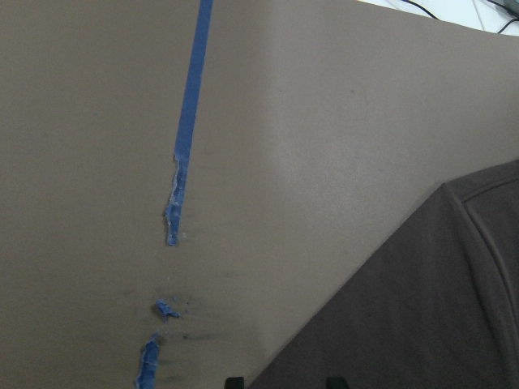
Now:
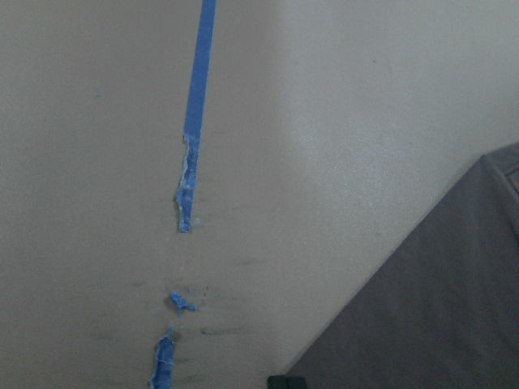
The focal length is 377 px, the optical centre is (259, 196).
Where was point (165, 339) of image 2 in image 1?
[151, 342]
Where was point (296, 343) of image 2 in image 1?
[268, 348]
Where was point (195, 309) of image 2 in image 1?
[178, 316]
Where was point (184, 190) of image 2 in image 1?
[173, 207]
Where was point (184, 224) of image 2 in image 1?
[172, 238]
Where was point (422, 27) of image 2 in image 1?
[397, 60]
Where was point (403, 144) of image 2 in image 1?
[373, 170]
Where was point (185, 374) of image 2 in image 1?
[168, 374]
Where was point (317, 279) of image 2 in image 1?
[289, 292]
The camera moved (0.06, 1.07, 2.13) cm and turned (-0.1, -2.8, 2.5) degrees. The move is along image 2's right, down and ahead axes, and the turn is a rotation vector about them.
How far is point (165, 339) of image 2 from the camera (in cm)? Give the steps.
Match in image 1: (151, 342)
Lens distortion: small
Corrected for the turn = (151, 342) rotated by (0.1, 2.8, -2.5) degrees = (177, 344)
Shift in x = 177 - 165 = 12 px
Pixels from centre = 177 - 259 = -82 px
Depth = (focal length * move right - pixels from centre * move ahead) / shift = (377 * 0.06 - (-82) * 2.13) / 12 = (22.62 - (-174.66)) / 12 = 197.28 / 12 = 16.4 cm
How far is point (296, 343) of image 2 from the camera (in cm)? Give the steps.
Match in image 1: (268, 348)
Lens distortion: small
Corrected for the turn = (268, 348) rotated by (0.1, 2.8, -2.5) degrees = (293, 347)
Shift in y = 347 - 343 = 4 px, too small to triangulate
Estimated depth ≈ 17.3 cm
